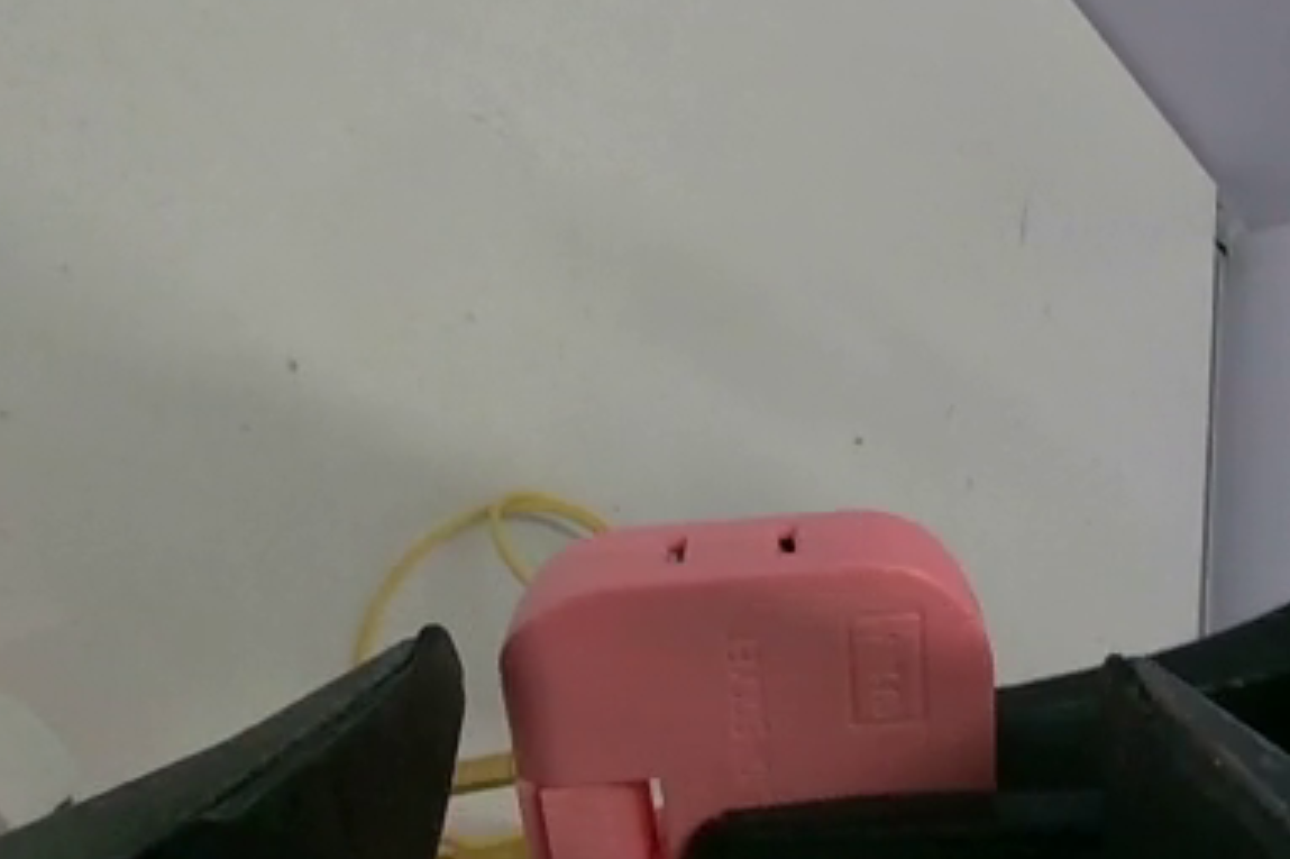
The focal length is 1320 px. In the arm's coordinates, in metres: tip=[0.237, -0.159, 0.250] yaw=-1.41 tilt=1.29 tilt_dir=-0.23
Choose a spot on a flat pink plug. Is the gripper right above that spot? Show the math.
Flat pink plug: pixel (735, 682)
Spot straight below the gripper: (778, 677)
Gap right in the picture ≈ -0.001 m
Gap up in the picture ≈ 0.000 m
Picture right, in the arm's axes = (cos(yaw), sin(yaw)) = (cos(-1.41), sin(-1.41)) = (0.160, -0.987)
Picture up, in the arm's axes = (-sin(yaw), cos(yaw)) = (0.987, 0.160)
Move = gap right × picture right + gap up × picture up = -0.001 × (0.160, -0.987) + 0.000 × (0.987, 0.160) = (0.000, 0.001) m
Target = tip + move = (0.237, -0.159) + (0.000, 0.001) = (0.237, -0.158) m
Length of the move = √(0.000² + 0.001²) = 0.001 m
Lined up (within 0.02 m)? 0.001 < 0.02, so yes
